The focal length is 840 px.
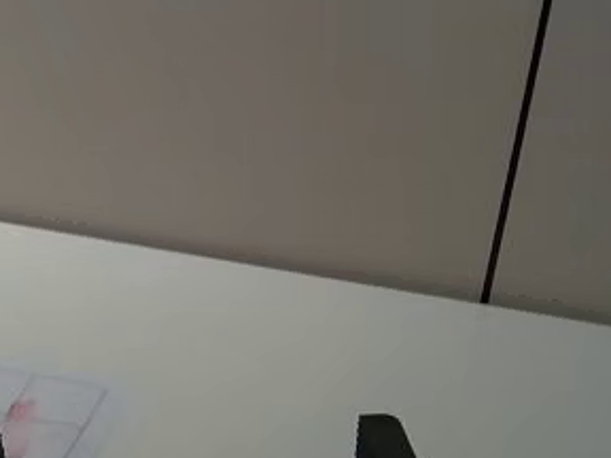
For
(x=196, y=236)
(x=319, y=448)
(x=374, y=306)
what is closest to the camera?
(x=319, y=448)

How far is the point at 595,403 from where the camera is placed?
17.13 inches

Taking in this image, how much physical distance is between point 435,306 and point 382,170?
0.08 m

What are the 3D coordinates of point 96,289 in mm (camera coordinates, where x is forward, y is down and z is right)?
(478, 35, -122)

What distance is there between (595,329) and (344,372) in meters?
0.15

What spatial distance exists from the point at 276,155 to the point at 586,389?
203mm

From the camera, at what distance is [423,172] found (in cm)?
48.1

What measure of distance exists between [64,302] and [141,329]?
5.2cm

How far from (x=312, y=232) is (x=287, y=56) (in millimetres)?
107

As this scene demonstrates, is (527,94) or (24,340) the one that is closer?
(24,340)

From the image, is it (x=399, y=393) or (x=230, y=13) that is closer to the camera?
(x=399, y=393)

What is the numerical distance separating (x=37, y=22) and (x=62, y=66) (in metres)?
0.03

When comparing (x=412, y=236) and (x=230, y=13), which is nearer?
(x=230, y=13)

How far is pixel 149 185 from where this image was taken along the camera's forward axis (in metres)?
0.51

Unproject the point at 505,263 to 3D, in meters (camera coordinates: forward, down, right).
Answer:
(0.496, 0.020, 0.111)

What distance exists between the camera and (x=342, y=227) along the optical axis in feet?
1.65

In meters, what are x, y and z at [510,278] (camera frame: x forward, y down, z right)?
(0.500, 0.028, 0.114)

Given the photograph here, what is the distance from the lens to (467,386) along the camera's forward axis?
1.431 ft

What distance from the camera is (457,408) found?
1.379ft

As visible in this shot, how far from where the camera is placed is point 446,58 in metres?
0.45

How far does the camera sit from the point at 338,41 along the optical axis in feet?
1.50

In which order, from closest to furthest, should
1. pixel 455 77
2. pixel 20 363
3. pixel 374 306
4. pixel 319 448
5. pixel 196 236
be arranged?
pixel 319 448 → pixel 20 363 → pixel 455 77 → pixel 374 306 → pixel 196 236

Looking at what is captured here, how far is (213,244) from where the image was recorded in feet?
1.72
